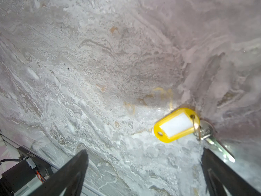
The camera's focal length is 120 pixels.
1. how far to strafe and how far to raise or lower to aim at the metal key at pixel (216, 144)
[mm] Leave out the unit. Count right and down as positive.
63, -3
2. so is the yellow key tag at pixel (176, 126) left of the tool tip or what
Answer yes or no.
No.
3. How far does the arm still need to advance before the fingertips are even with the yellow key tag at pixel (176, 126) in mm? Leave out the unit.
22
